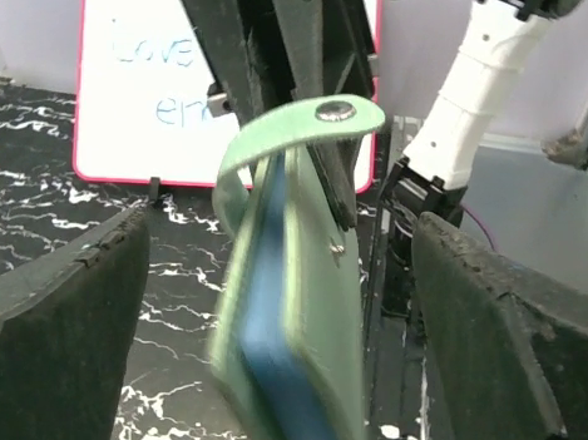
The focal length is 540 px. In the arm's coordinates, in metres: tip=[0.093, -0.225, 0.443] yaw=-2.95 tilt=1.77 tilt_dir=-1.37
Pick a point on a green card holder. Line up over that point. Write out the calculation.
Green card holder: pixel (283, 341)
Spot straight below the gripper: (278, 220)
Offset right in the image: about 0.001 m
Offset up in the image: about -0.047 m
Image right, in the arm's axes = (cos(yaw), sin(yaw)) = (cos(-2.95), sin(-2.95)) = (-0.982, -0.190)
Image up, in the arm's axes = (-sin(yaw), cos(yaw)) = (0.190, -0.982)
Move = offset right * image right + offset up * image up = 0.001 * (-0.982, -0.190) + (-0.047) * (0.190, -0.982) = (-0.010, 0.046) m
New position = tip + move = (0.093, -0.225) + (-0.010, 0.046) = (0.083, -0.179) m
Distance to move = sqrt((-0.010)^2 + 0.046^2) = 0.047 m
Lined up before the move (within 0.02 m)? 0.047 >= 0.02, so no
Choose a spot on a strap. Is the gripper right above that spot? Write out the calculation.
Strap: pixel (339, 118)
Spot straight below the gripper: (278, 220)
Offset right in the image: about 0.013 m
Offset up in the image: about 0.000 m
Image right, in the arm's axes = (cos(yaw), sin(yaw)) = (cos(-2.95), sin(-2.95)) = (-0.982, -0.190)
Image up, in the arm's axes = (-sin(yaw), cos(yaw)) = (0.190, -0.982)
Move = offset right * image right + offset up * image up = 0.013 * (-0.982, -0.190) + 0.000 * (0.190, -0.982) = (-0.013, -0.002) m
New position = tip + move = (0.093, -0.225) + (-0.013, -0.002) = (0.080, -0.227) m
Distance to move = sqrt((-0.013)^2 + (-0.002)^2) = 0.013 m
Lined up (within 0.02 m)? 0.013 < 0.02, so yes
